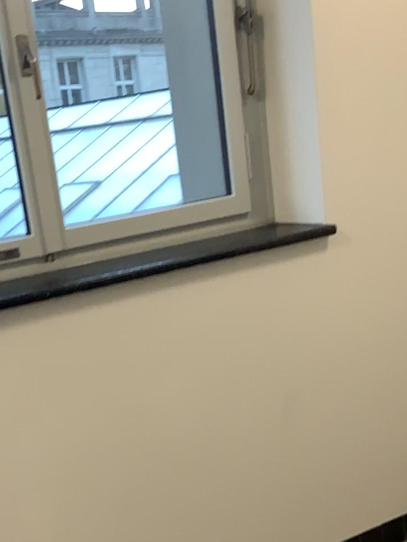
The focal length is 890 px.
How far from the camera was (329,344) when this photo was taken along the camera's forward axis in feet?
8.86

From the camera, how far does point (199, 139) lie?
2.74m

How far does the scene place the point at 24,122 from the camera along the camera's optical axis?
230 cm

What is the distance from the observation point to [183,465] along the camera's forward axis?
242 centimetres

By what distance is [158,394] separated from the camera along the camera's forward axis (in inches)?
92.9

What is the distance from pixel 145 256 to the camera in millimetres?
2469

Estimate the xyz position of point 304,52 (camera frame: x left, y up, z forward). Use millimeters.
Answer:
(-281, 611, 2582)

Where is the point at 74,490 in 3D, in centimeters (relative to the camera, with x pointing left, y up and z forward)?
(33, -57, 224)

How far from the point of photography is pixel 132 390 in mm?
2317

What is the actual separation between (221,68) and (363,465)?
1302 mm

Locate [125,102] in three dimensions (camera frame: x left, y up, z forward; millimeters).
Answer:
(411, 874, 4708)

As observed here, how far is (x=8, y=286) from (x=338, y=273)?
103cm

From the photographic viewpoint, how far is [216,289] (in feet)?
8.01

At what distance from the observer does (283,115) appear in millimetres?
2648
